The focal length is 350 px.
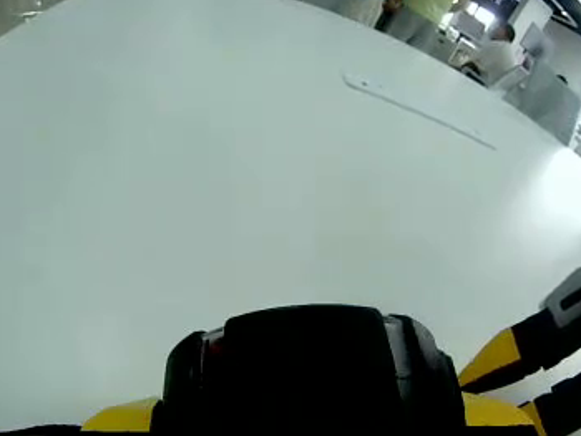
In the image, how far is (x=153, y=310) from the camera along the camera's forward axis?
0.147 metres

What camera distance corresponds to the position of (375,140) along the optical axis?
1.043 ft

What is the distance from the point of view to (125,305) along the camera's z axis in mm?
144

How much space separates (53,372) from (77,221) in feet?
0.264

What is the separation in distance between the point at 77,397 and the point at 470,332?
0.702 feet

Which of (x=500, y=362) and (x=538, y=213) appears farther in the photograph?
(x=538, y=213)

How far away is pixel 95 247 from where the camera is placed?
0.515ft

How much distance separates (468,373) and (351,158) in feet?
0.604

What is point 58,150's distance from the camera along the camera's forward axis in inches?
7.47

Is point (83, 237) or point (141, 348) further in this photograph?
point (83, 237)

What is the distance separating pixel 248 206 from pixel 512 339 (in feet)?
0.550

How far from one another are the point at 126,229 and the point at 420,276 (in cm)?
17.5

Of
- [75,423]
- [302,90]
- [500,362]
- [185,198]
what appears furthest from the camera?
[302,90]

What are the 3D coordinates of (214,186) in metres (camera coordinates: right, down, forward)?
(-0.046, -0.019, 0.209)

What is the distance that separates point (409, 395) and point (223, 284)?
0.117m

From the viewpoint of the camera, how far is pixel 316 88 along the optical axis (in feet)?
1.169

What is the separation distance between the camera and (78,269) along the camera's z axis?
5.78 inches

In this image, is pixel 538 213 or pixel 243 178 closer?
pixel 243 178

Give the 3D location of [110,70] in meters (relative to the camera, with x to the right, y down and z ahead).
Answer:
(-0.164, -0.131, 0.267)

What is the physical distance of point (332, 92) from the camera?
0.366m

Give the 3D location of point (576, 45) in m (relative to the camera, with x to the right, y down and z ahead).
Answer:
(4.262, -2.734, 3.568)

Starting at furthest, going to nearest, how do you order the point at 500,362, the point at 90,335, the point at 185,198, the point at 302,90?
the point at 302,90, the point at 185,198, the point at 500,362, the point at 90,335

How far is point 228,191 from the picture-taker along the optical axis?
210 millimetres
